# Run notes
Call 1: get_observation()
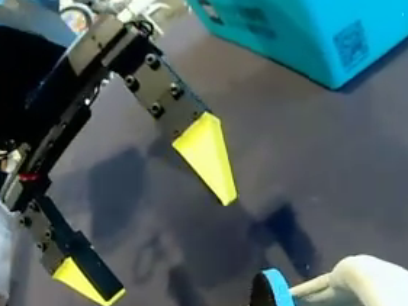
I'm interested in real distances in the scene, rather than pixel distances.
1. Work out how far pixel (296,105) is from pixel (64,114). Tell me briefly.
That's roughly 24.2cm.
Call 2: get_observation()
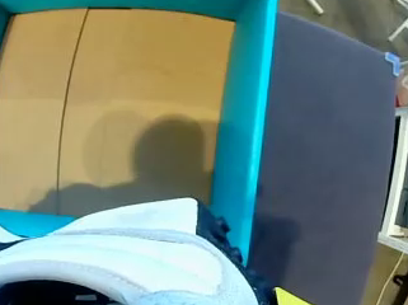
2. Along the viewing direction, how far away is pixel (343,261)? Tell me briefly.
I'd estimate 38.3cm.
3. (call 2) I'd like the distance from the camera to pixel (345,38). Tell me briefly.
Its depth is about 38.6cm.
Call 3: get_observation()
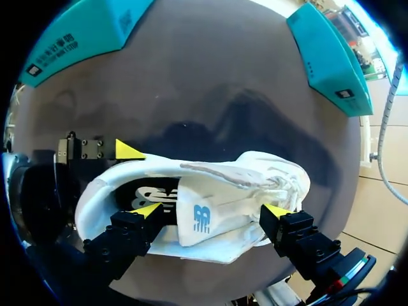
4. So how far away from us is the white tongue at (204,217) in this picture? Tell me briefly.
It's about 9.5cm away.
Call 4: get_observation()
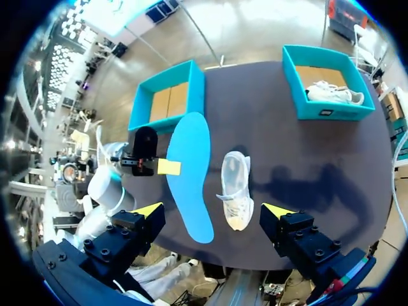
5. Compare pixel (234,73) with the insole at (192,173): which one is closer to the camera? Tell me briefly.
The insole at (192,173).
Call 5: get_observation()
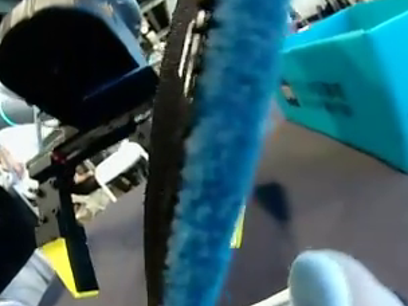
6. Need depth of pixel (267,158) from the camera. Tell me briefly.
Somewhere near 46.0cm.
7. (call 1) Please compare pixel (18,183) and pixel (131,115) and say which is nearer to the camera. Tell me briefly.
That would be pixel (18,183).
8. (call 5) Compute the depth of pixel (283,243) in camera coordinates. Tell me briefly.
It's about 26.1cm away.
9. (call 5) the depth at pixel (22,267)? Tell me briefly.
81.0cm or so.
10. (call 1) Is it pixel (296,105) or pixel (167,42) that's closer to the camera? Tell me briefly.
It looks like pixel (296,105) is nearer.
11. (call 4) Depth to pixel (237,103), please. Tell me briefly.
Looks like 54.2cm.
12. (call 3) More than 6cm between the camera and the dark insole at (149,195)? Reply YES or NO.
YES.
